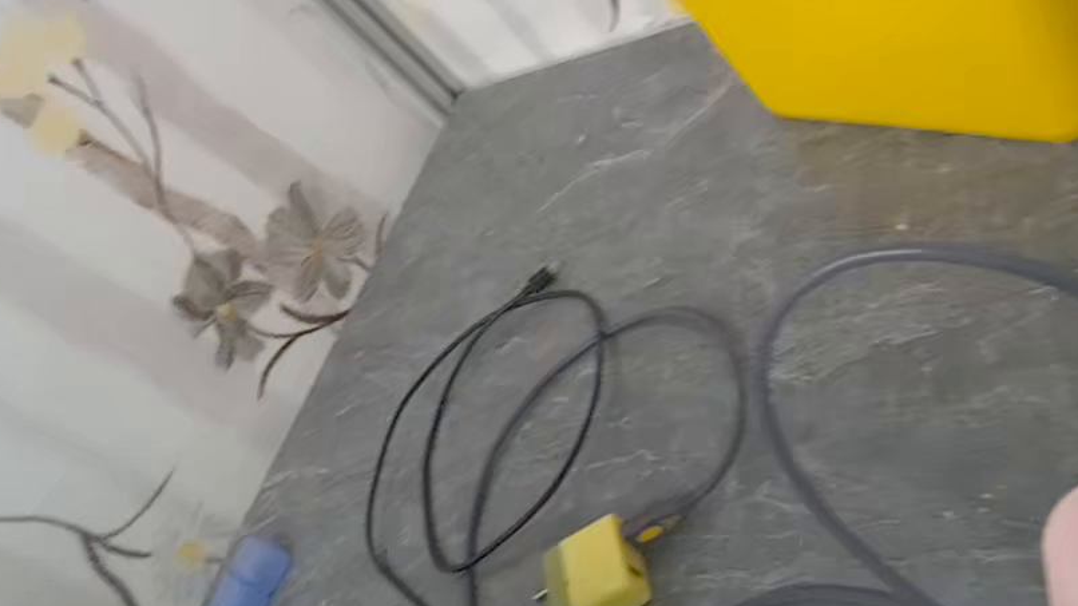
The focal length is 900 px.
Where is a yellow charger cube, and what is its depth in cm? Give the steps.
Pixel: (595, 570)
Edges: (548, 605), (639, 554)
Apparent size = √((639 − 548)² + (605 − 554)²) = 104 px
Physical size ≈ 5.1 cm
Depth = focal length × physical size ÷ apparent size = 900 × 5.1 ÷ 104 = 44.1 cm
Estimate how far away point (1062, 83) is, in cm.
38.5
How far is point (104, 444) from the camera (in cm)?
74.7
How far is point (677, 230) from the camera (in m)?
0.569
